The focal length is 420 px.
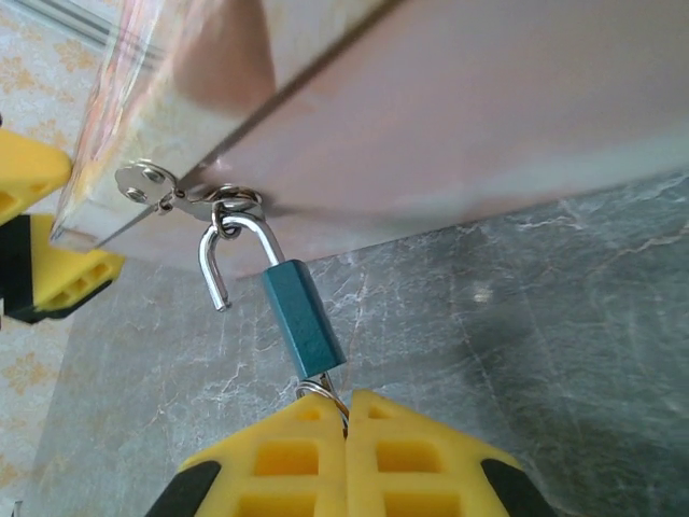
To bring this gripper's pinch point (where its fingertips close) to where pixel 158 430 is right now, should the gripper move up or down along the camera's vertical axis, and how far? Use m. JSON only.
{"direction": "down", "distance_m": 0.074}

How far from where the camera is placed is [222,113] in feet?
0.261

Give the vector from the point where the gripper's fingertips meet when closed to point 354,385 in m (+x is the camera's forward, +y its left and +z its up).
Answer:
(0.046, -0.002, -0.008)

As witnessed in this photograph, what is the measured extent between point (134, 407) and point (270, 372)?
18.8 cm

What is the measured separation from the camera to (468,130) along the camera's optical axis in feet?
0.255

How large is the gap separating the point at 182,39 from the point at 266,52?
0.047 ft

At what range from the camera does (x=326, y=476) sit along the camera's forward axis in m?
0.061

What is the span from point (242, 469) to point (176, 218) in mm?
96

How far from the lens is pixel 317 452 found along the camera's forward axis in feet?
0.229

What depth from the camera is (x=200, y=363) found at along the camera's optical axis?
0.236 meters

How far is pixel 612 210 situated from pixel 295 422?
0.080 metres

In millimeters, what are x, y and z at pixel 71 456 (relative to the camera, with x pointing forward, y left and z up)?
(417, 277, -201)

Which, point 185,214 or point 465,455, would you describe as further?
point 185,214

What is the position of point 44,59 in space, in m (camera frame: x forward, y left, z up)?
(0.647, 0.472, 0.303)

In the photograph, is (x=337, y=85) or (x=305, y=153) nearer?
(x=337, y=85)

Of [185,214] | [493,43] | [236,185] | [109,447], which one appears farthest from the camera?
[109,447]

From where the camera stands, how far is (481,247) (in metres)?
0.115

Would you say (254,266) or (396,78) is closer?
(396,78)

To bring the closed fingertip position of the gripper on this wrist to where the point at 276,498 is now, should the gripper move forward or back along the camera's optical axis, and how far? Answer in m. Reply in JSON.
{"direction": "back", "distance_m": 0.034}

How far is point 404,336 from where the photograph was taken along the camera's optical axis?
0.128m

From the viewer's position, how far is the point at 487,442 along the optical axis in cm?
10.0

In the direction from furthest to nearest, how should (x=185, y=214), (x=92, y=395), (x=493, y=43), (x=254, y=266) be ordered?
(x=92, y=395) > (x=254, y=266) > (x=185, y=214) > (x=493, y=43)

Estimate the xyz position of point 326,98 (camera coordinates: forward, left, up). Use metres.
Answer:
(0.073, 0.004, 0.027)

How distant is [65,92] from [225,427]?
698 mm

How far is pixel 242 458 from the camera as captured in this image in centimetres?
6.5

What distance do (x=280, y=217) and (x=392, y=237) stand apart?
37mm

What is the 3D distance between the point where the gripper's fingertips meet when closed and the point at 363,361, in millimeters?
45
